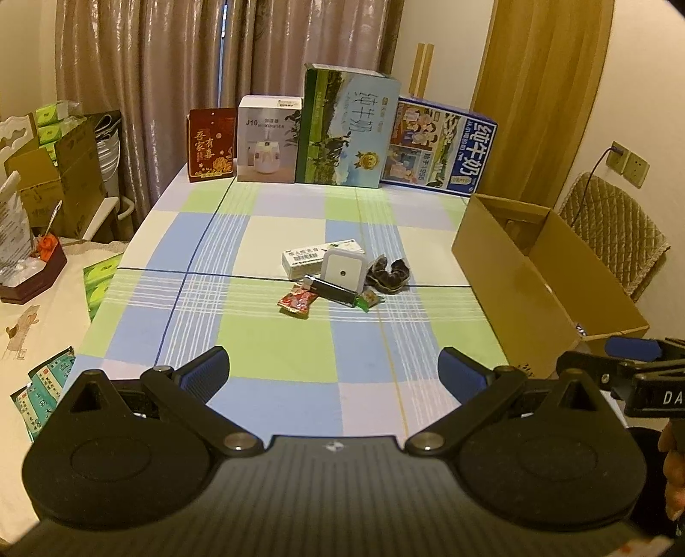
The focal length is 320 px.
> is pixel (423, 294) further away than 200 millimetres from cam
Yes.
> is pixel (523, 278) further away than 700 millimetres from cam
No.
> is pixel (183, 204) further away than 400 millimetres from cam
Yes.
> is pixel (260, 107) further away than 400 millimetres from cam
Yes.
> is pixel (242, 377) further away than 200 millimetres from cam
Yes.
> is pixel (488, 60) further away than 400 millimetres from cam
Yes.
